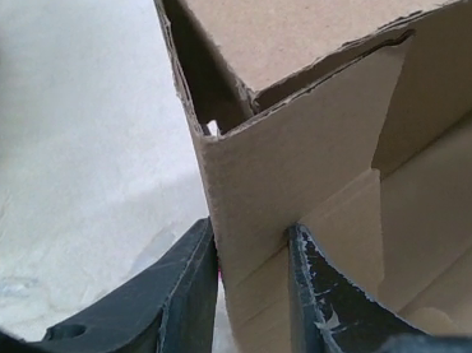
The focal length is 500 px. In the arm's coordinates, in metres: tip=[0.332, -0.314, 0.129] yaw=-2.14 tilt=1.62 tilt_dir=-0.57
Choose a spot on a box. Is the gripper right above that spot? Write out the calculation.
Box: at (448, 162)
Going straight down, the gripper lands at: (255, 235)
Offset right in the image: about 0.119 m
Offset up in the image: about 0.130 m
Image right, in the arm's axes = (cos(yaw), sin(yaw)) = (cos(-2.14), sin(-2.14)) = (-0.539, -0.842)
Image up, in the arm's axes = (-sin(yaw), cos(yaw)) = (0.842, -0.539)
Move = offset right * image right + offset up * image up = 0.119 * (-0.539, -0.842) + 0.130 * (0.842, -0.539) = (0.045, -0.170) m
New position = tip + move = (0.332, -0.314) + (0.045, -0.170) = (0.377, -0.484) m
Distance to move = sqrt(0.045^2 + (-0.170)^2) = 0.176 m
Lined up (within 0.02 m)? 0.176 >= 0.02, so no
